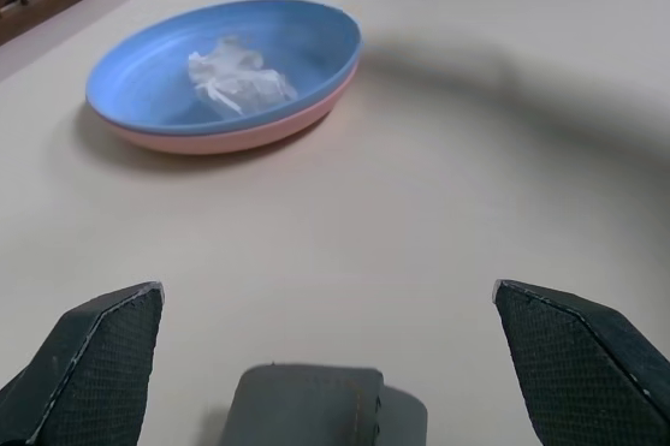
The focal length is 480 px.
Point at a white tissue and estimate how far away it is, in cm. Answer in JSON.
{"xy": [232, 81], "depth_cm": 28.1}
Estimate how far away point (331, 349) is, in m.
0.194
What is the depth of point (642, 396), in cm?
6.0
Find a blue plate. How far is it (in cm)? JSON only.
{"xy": [138, 85], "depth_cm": 36.0}
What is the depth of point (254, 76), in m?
0.285
